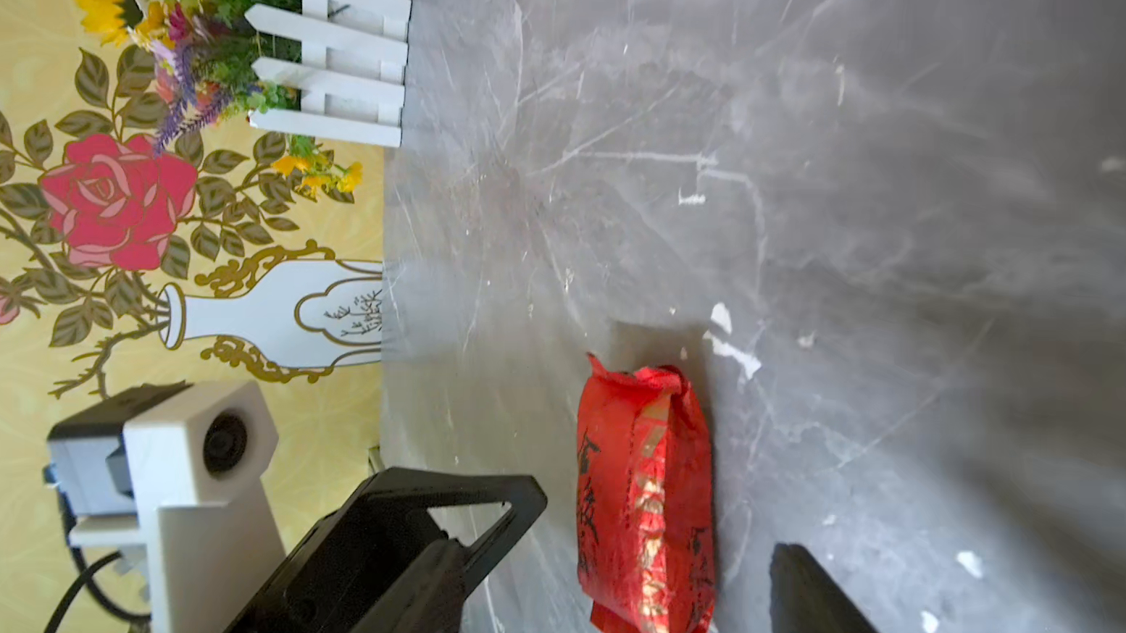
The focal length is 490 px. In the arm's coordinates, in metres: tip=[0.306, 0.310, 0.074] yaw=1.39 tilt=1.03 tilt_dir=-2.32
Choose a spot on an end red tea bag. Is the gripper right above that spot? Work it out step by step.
End red tea bag: at (647, 573)
Going straight down, the gripper lands at: (809, 495)
Gap right in the image ≈ -0.037 m
Gap up in the image ≈ -0.028 m
Image right, in the arm's axes = (cos(yaw), sin(yaw)) = (cos(1.39), sin(1.39)) = (0.180, 0.984)
Image up, in the arm's axes = (-sin(yaw), cos(yaw)) = (-0.984, 0.180)
Move = gap right · image right + gap up · image up = -0.037 · (0.180, 0.984) + (-0.028) · (-0.984, 0.180) = (0.021, -0.041) m
New position = tip + move = (0.306, 0.310) + (0.021, -0.041) = (0.327, 0.269) m
Distance to move = √(0.021² + (-0.041)²) = 0.046 m
Lined up (within 0.02 m)? 0.046 ≥ 0.02, so no
